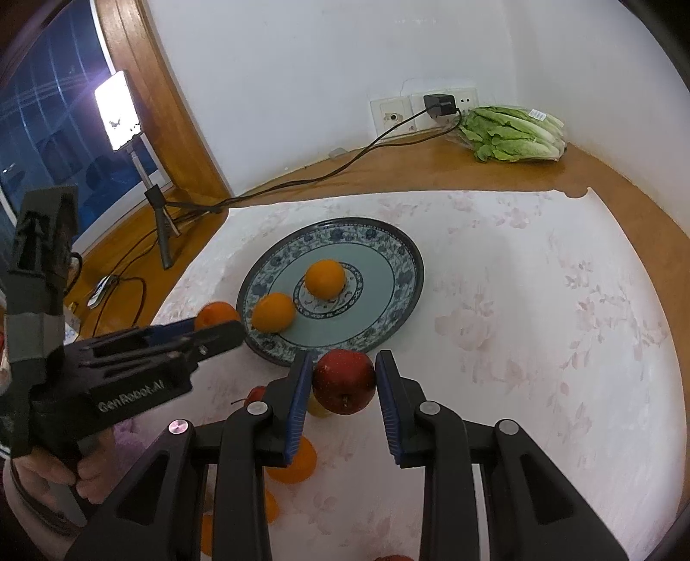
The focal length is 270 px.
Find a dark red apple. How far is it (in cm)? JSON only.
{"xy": [343, 382], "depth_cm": 10.9}
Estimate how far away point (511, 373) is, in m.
0.15
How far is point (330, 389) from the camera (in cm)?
11.0
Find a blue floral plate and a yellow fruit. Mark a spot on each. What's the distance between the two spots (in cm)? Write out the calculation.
Blue floral plate: at (382, 262), depth ≈ 25.0 cm
Yellow fruit: at (274, 312), depth ≈ 20.8 cm
Gap across the image ≈ 10.2 cm
Depth gap = 25.0 - 20.8 = 4.2 cm
Distance = √(gap across the image² + depth gap²) = √(10.2² + 4.2²) = 11.0 cm
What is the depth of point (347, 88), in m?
0.40
